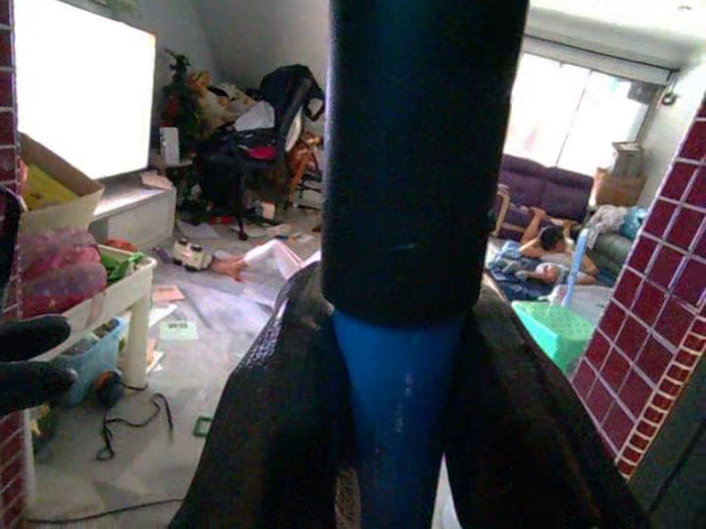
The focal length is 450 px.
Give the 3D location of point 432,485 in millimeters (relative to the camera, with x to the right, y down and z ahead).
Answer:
(15, 41, 81)

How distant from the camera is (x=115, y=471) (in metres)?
1.04

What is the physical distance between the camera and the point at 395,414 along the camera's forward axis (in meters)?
0.07

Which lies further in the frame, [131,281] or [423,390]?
[131,281]

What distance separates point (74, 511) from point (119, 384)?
350 millimetres

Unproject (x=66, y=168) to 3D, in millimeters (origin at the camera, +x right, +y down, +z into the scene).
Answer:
(-729, -235, 1135)

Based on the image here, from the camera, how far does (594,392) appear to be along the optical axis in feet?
2.00

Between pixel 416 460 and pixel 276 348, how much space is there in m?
0.03

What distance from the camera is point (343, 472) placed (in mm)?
74

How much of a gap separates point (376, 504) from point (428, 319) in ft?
0.12

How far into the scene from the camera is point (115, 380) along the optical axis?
1.22 m

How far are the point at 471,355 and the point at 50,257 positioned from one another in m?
1.03

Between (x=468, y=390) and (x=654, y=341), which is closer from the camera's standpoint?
(x=468, y=390)

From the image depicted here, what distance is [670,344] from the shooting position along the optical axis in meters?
0.49

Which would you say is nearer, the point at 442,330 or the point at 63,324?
the point at 442,330

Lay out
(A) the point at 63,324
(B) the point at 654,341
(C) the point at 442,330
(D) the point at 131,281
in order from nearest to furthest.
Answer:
(C) the point at 442,330 → (A) the point at 63,324 → (B) the point at 654,341 → (D) the point at 131,281

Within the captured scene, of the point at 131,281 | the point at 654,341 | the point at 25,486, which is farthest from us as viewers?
the point at 131,281

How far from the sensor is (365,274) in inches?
2.34

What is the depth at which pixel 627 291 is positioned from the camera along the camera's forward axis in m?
0.59

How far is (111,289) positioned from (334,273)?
1130mm

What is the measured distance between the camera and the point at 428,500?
8.1cm

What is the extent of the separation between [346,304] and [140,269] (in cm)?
123.6

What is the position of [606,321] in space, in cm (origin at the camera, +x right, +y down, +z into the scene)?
(35.3, 8.5, 62.4)
